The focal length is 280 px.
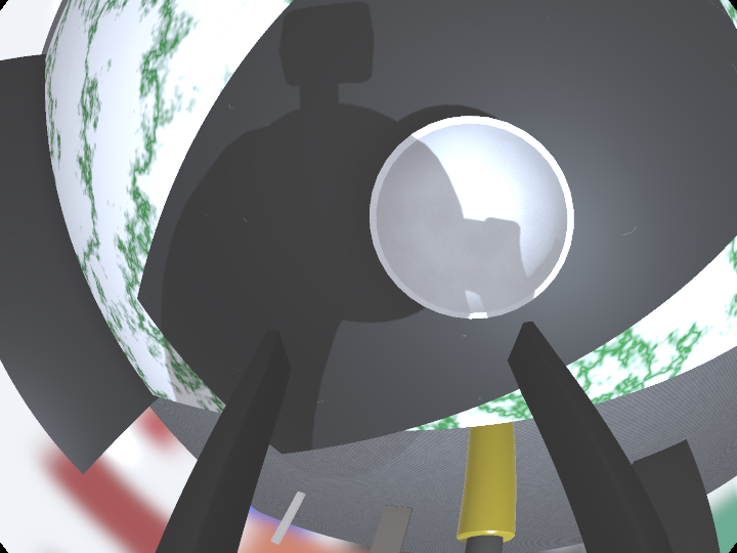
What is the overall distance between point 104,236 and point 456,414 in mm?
447

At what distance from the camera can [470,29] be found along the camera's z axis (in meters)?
0.090

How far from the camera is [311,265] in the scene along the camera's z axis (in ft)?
0.556

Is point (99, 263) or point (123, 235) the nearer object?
point (123, 235)

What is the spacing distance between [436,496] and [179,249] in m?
2.180

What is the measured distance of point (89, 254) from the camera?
0.985ft

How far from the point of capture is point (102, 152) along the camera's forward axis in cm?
19.8

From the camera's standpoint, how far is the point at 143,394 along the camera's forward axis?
1.353ft

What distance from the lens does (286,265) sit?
175 millimetres

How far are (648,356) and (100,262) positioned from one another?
2.055 feet

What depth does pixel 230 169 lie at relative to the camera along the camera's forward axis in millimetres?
158

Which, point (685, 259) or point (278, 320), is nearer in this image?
point (685, 259)

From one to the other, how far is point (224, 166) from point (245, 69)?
65 mm

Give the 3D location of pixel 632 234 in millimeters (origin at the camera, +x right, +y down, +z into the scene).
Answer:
(140, -23, 102)

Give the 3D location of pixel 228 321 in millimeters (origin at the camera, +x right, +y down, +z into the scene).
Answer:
(-119, 38, 219)

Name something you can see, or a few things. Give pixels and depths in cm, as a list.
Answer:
- bowl [471,217]: 12.6 cm

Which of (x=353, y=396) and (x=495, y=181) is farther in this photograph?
(x=353, y=396)

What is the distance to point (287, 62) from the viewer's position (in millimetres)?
120
